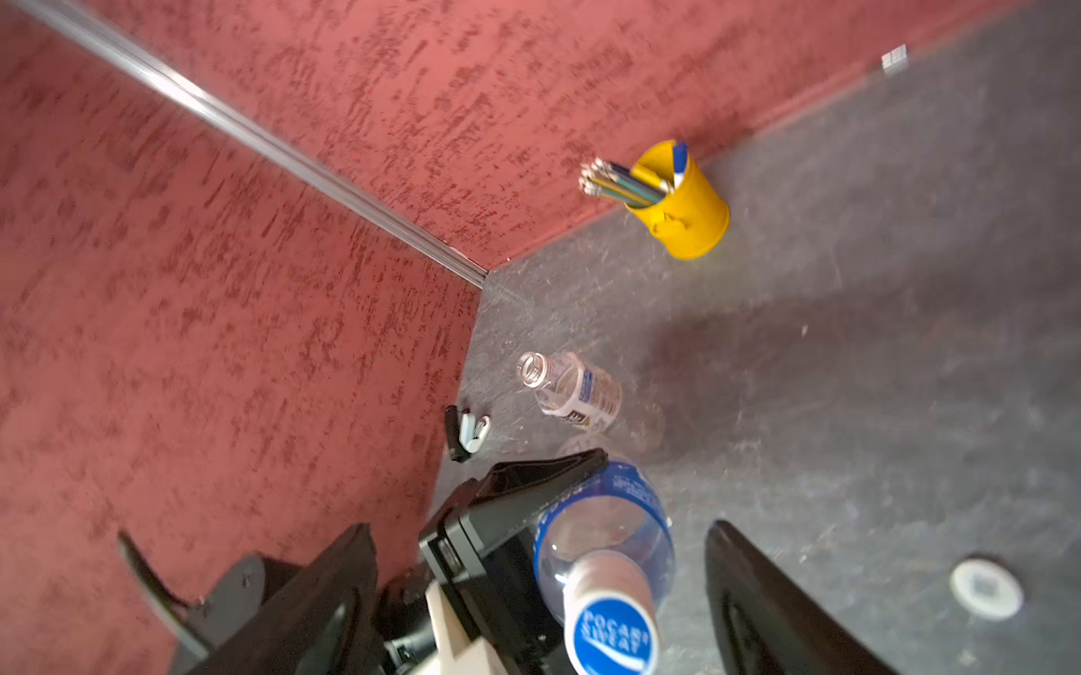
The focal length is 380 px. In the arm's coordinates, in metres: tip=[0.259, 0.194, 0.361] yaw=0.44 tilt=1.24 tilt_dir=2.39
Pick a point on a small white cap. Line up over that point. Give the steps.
Small white cap: pixel (610, 629)
Spot straight below the gripper: (870, 593)
Error right in the picture ≈ -0.012 m
Error up in the picture ≈ -0.016 m
Picture right, in the arm's axes = (cos(yaw), sin(yaw)) = (cos(0.44), sin(0.44)) = (0.905, 0.426)
Picture up, in the arm's axes = (-sin(yaw), cos(yaw)) = (-0.426, 0.905)
Move = error right × picture right + error up × picture up = -0.012 × (0.905, 0.426) + (-0.016) × (-0.426, 0.905) = (-0.004, -0.020) m
New position = tip + move = (0.259, 0.194) + (-0.004, -0.020) = (0.255, 0.174) m
Distance to move = √((-0.004)² + (-0.020)²) = 0.02040 m
Lined up before moving (within 0.02 m)? 0.02040 ≥ 0.02, so no
